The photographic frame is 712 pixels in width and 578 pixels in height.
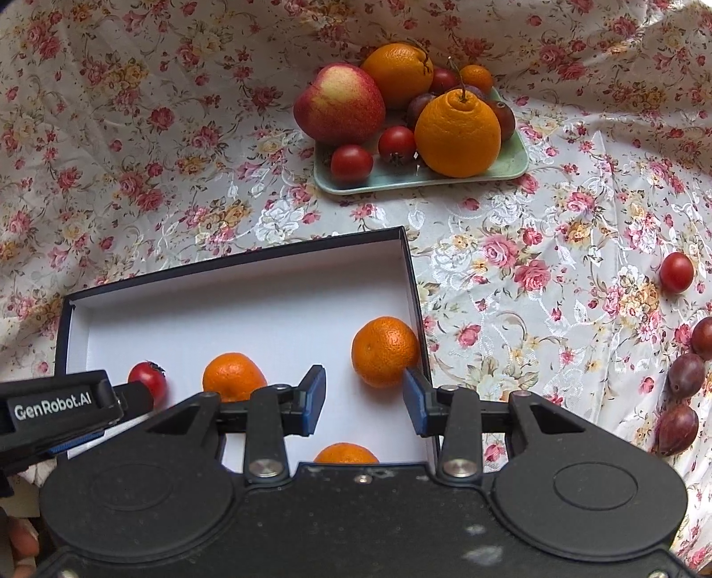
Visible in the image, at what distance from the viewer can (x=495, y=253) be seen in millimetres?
224

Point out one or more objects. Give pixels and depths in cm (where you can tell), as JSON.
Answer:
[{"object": "flowered cloth", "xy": [134, 133], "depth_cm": 24.0}, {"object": "mandarin", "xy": [385, 351], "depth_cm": 17.3}, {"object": "green tray", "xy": [519, 162], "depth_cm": 24.5}, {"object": "box", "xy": [412, 284], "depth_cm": 18.1}, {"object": "apple", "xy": [338, 103], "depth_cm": 21.8}, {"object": "loose tomato", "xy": [677, 272]}]

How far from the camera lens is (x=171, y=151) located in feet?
0.890

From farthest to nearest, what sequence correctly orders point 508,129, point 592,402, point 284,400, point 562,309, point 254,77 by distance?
point 254,77 → point 508,129 → point 562,309 → point 592,402 → point 284,400

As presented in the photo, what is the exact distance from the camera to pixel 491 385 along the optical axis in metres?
0.192

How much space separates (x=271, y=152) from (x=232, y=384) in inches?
8.81

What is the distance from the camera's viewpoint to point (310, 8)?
8.78 inches

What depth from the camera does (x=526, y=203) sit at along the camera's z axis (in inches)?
9.24

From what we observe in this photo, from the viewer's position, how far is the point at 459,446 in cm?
6.3

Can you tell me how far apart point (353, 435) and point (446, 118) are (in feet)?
0.711

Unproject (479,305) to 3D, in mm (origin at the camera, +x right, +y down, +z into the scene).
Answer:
(76, 10, 212)

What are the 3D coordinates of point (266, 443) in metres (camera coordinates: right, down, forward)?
(-0.021, 0.033, 0.064)

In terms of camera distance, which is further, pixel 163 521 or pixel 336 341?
pixel 336 341

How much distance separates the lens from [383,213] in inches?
9.78

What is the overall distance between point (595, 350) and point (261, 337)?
23.2cm

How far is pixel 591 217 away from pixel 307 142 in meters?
0.265

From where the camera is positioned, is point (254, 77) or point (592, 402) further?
point (254, 77)

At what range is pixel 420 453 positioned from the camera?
7.14 inches
